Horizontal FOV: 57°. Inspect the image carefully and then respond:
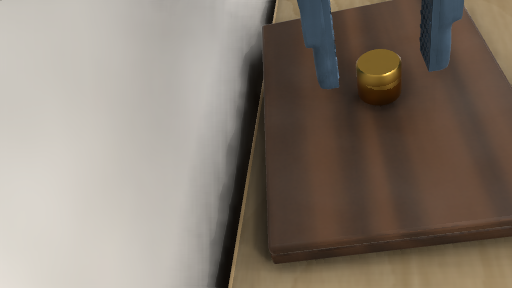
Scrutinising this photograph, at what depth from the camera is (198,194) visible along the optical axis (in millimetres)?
229

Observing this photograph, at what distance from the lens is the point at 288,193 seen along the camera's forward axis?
0.24 metres

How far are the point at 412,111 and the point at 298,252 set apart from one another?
3.93 inches

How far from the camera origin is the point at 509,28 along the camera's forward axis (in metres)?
0.30

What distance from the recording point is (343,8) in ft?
1.18

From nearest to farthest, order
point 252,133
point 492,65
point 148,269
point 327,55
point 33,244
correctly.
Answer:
point 33,244 → point 148,269 → point 327,55 → point 492,65 → point 252,133

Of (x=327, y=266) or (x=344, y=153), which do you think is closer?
(x=327, y=266)

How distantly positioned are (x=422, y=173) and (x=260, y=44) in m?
0.20

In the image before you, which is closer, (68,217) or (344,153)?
(68,217)

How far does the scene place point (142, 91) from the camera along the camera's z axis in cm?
17.9

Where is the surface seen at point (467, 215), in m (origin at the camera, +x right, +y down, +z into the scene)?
(0.092, 0.031, 0.207)

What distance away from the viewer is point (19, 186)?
115mm

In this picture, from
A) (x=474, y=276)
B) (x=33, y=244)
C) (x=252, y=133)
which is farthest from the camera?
(x=252, y=133)

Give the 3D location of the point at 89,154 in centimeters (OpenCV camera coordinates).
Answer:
(-5.1, 0.3, 14.3)

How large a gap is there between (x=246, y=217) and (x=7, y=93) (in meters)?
0.16

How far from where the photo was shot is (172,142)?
0.20m

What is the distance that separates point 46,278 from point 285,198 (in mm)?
132

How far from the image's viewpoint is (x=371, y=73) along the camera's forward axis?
24.9cm

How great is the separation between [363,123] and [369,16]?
101 millimetres

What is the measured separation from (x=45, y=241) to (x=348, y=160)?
6.21 inches

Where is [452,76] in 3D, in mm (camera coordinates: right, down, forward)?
(110, -38, 266)

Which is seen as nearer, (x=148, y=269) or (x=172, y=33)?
(x=148, y=269)

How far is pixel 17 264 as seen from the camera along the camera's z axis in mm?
112
